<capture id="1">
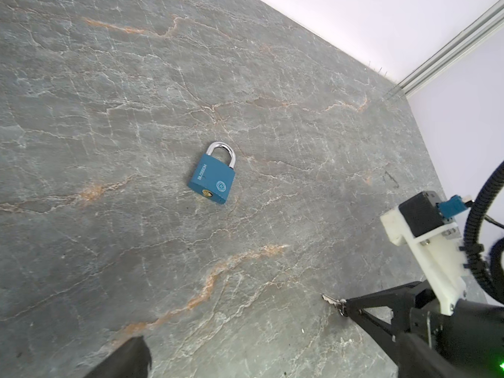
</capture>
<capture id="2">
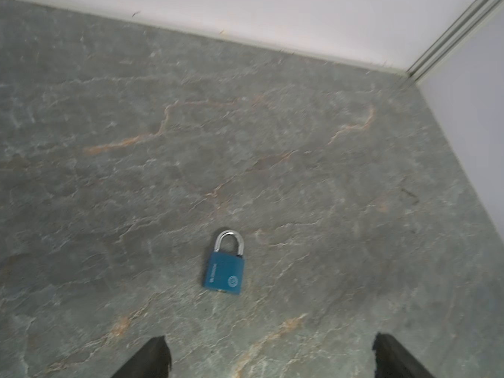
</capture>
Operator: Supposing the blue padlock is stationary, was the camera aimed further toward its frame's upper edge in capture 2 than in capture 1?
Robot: yes
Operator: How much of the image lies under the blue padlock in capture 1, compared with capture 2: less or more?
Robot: more
